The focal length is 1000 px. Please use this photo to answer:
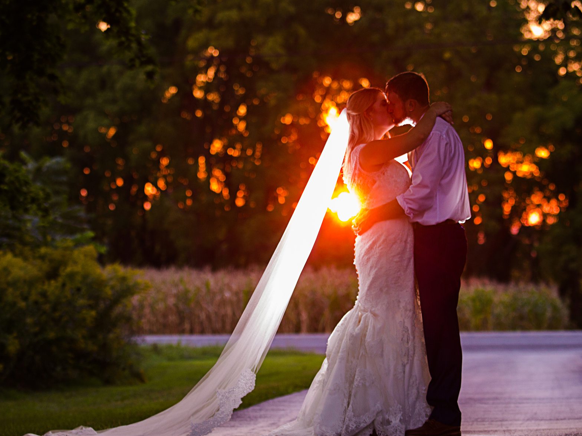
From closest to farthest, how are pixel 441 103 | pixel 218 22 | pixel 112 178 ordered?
pixel 441 103, pixel 218 22, pixel 112 178

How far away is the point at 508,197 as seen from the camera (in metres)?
42.6

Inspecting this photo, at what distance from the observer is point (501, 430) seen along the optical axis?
7.37 metres

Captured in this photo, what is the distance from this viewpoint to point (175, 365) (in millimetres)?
17508

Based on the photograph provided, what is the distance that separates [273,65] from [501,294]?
1702 cm

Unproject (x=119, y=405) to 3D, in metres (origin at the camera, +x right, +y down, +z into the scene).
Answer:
(-1.80, 1.98, 10.73)

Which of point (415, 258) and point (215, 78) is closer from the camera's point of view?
point (415, 258)

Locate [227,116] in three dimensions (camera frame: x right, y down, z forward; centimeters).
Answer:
(-285, -457, 4471)

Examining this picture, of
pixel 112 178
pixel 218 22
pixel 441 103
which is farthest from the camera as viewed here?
pixel 112 178

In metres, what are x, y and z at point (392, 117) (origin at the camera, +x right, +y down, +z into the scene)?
(0.75, -0.74, 7.33)

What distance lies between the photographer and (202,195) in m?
44.0

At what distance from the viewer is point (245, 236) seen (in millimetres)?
43231

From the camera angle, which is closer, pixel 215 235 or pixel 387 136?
pixel 387 136

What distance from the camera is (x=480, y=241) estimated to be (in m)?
45.0

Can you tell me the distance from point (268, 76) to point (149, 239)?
13.5m

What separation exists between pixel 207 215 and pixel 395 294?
37888 mm

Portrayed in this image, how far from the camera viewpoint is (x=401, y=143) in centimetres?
693

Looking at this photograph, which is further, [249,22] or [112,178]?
[112,178]

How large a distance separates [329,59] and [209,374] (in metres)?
35.4

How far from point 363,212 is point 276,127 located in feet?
115

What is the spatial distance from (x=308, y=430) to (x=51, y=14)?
18.4 feet

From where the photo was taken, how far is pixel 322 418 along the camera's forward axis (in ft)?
22.0

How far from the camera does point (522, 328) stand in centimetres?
2870
